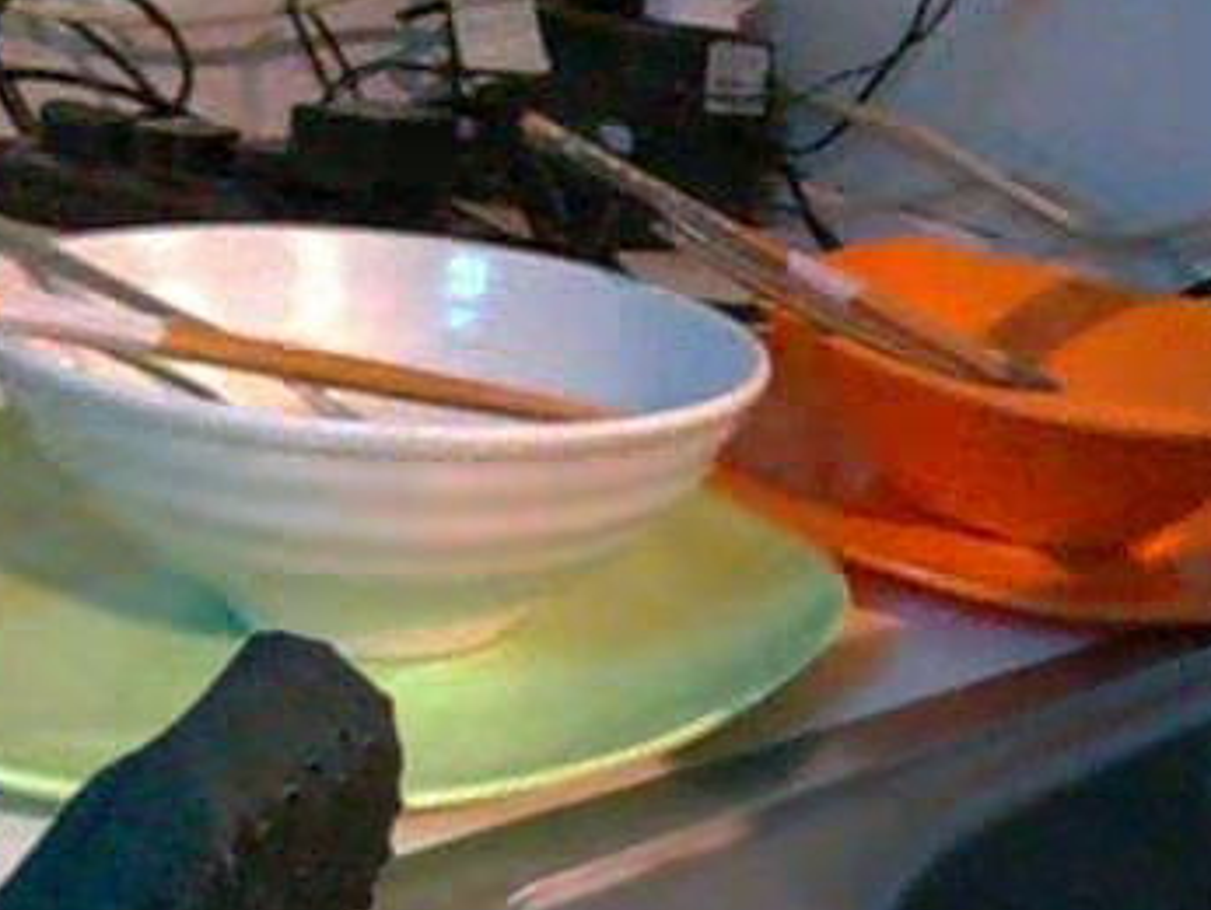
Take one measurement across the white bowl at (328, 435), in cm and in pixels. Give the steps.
Actual size ≈ 12.3 cm
Edges: (1, 385), (686, 490)
Apparent size = sqrt((686 - 1)^2 + (490 - 385)^2) = 693 px
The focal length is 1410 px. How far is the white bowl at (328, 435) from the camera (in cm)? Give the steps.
Distance from the camera = focal length * actual size / apparent size = 1410 * 12.3 / 693 = 25.0 cm
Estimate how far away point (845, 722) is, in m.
0.306
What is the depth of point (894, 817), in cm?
27.7
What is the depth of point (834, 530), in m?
0.383
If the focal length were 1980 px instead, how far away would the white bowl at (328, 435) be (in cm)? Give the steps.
Distance from the camera = focal length * actual size / apparent size = 1980 * 12.3 / 693 = 35.1 cm
